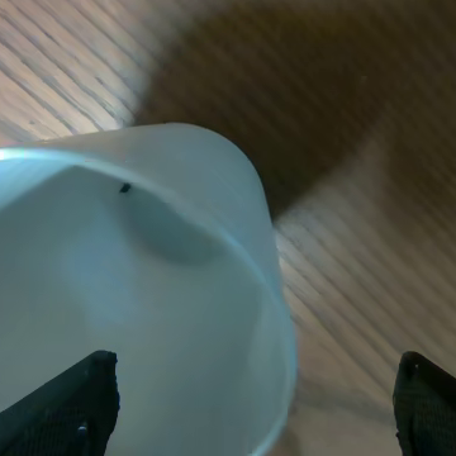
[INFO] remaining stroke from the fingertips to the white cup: 5.4 cm
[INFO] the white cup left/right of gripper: left
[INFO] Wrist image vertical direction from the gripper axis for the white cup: up
